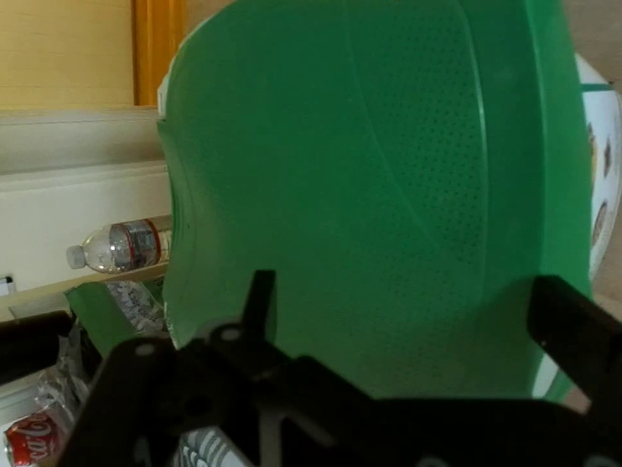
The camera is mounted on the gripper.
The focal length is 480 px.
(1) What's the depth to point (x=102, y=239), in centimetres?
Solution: 59.5 cm
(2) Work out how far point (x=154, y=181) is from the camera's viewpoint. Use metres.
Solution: 2.058 m
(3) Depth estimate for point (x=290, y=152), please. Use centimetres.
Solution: 20.5 cm
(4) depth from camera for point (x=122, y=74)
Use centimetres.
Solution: 283.4 cm
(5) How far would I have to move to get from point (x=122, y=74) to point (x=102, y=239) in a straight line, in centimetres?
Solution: 257.8 cm
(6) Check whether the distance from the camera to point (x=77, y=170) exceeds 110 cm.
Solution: yep
